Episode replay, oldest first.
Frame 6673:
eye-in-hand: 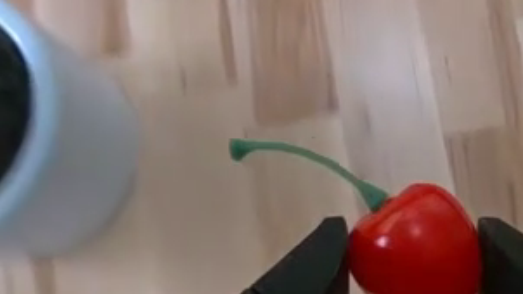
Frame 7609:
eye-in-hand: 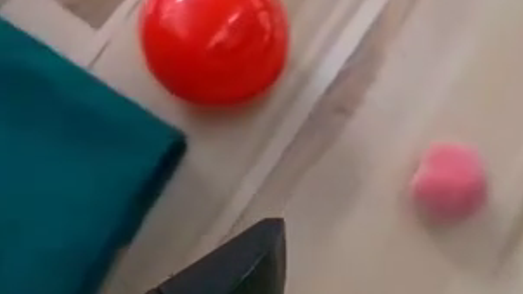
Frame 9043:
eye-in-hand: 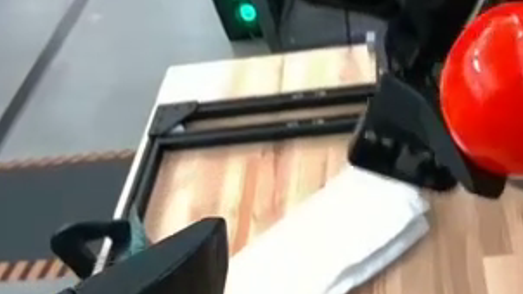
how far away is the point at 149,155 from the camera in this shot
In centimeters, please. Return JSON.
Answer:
{"value_cm": 80.9}
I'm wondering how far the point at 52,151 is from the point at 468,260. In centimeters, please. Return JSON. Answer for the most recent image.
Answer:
{"value_cm": 215.2}
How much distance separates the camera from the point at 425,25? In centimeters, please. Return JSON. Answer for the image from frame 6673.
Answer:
{"value_cm": 25.7}
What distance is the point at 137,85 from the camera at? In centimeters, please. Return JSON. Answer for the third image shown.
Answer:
{"value_cm": 261.4}
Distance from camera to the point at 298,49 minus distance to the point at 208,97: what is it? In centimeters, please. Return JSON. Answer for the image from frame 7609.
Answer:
{"value_cm": 4.5}
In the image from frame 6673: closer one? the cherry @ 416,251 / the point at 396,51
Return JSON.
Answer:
{"value": "cherry @ 416,251"}
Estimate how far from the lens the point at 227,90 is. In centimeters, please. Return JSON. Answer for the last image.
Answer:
{"value_cm": 86.1}
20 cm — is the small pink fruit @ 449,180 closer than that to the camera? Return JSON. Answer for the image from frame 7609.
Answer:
{"value": false}
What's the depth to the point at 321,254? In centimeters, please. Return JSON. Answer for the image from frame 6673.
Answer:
{"value_cm": 8.6}
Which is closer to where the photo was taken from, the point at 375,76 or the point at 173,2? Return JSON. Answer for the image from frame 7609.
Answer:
{"value": "point at 173,2"}
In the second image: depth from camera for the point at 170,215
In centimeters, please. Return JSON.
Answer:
{"value_cm": 24.5}
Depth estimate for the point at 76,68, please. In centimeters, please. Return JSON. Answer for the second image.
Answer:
{"value_cm": 24.1}
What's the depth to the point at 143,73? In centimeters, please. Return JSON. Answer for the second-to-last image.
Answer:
{"value_cm": 25.4}
